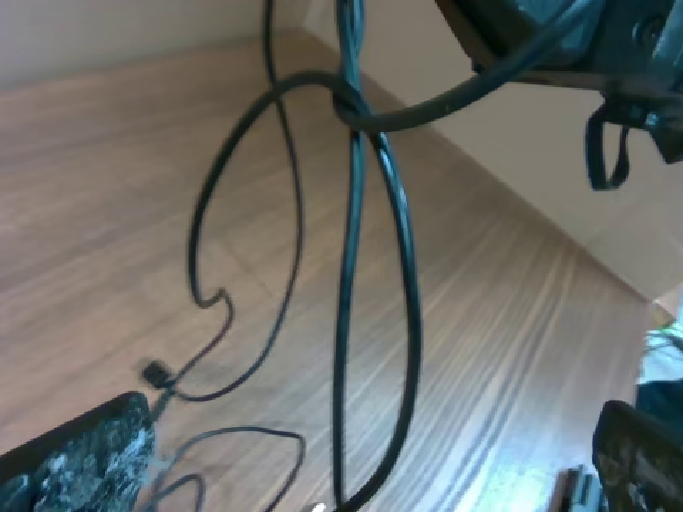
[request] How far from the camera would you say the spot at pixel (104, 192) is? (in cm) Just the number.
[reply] 49.0
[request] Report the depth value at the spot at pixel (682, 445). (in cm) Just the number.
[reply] 6.7
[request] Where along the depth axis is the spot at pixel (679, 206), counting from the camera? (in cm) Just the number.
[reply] 63.3
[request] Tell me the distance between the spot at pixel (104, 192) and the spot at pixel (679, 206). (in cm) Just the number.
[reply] 75.0
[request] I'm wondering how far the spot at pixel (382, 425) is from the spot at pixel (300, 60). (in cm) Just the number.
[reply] 62.0
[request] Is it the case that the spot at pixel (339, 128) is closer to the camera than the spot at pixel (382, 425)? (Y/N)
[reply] N
